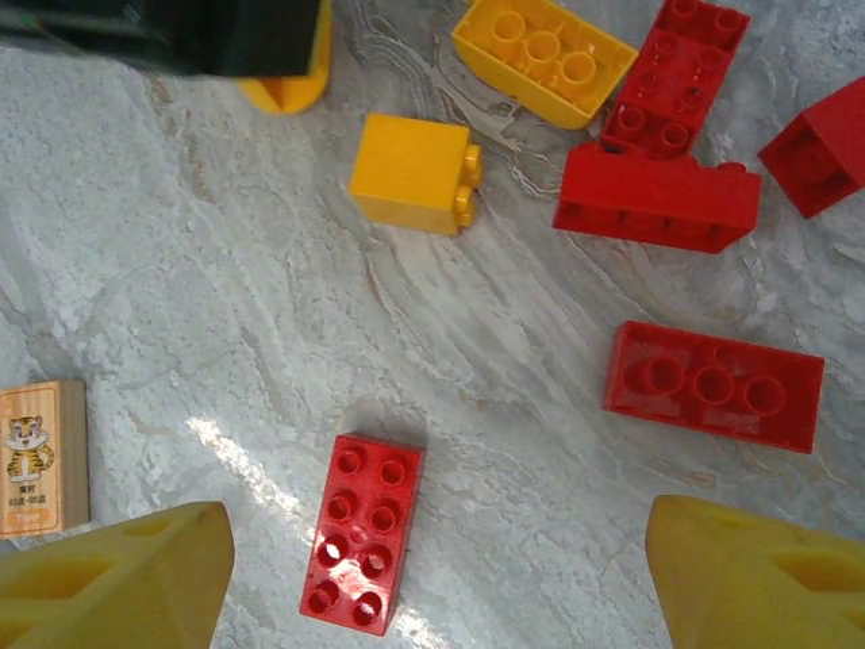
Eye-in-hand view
Query: Coming at the red eight-stud brick at (362, 532) from the same side as the long red brick at (712, 386): is that the right or left in the camera image?
Result: right
Query: Which of the long red brick at (712, 386) or the yellow cube at (412, 172) has the larger y coordinate if y increases downward in the image?
Result: the long red brick
Query: Sweeping your gaze up the frame from its lower edge, which would you notice first, the yellow cube at (412, 172) or the long red brick at (712, 386)?
Result: the long red brick
Query: To move the long red brick at (712, 386) farther from the middle of the picture, which way would it have to go, right or left?
Result: right
